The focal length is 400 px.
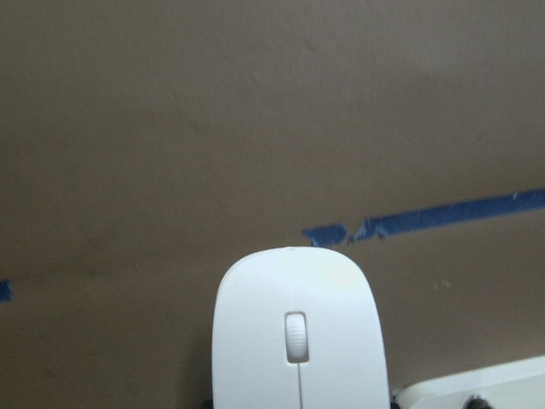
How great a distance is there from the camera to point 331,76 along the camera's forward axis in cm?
19.3

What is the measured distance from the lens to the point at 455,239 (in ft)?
0.648

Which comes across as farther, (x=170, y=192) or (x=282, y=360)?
(x=170, y=192)

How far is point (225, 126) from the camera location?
0.191 m

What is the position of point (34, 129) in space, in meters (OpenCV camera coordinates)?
(-0.113, -0.037, 0.187)

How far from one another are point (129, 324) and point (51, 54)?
13.4cm

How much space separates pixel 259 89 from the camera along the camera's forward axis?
0.192 meters

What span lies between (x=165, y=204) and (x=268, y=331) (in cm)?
9.0

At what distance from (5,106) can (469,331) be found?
25.1cm

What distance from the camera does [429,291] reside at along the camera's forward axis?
0.648 ft

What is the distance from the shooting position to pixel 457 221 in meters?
0.197

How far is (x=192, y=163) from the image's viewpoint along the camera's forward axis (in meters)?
0.191

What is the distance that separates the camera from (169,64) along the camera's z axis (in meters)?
0.189

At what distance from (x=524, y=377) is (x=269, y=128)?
174 millimetres

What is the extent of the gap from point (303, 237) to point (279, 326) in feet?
0.231

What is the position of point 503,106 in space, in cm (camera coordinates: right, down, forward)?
(11.5, -5.0, 19.7)

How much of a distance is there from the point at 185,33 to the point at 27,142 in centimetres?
9.1

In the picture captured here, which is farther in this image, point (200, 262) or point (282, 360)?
point (200, 262)

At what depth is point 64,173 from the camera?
0.618 feet

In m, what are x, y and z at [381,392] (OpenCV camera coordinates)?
(0.034, 0.058, 0.123)
